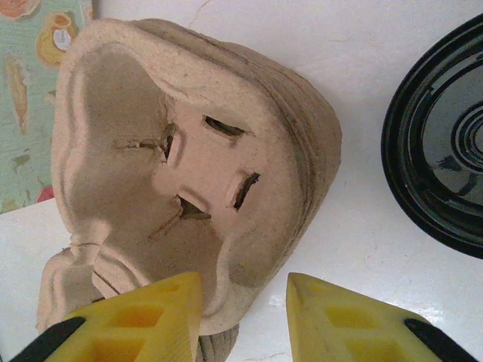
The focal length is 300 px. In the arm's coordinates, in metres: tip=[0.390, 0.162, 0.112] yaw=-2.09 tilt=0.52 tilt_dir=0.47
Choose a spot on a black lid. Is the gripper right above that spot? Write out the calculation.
Black lid: pixel (442, 151)
Where the gripper would land: (245, 285)
Gap right in the picture ≈ 0.059 m
Gap up in the picture ≈ 0.040 m
Picture right, in the arm's axes = (cos(yaw), sin(yaw)) = (cos(-2.09), sin(-2.09)) = (-0.496, -0.868)
Picture up, in the arm's axes = (-sin(yaw), cos(yaw)) = (0.868, -0.496)
Move = gap right × picture right + gap up × picture up = 0.059 × (-0.496, -0.868) + 0.040 × (0.868, -0.496) = (0.005, -0.071) m
New position = tip + move = (0.390, 0.162) + (0.005, -0.071) = (0.395, 0.091) m
Length of the move = √(0.005² + (-0.071)²) = 0.071 m
Lined up (within 0.02 m)? 0.071 ≥ 0.02, so no
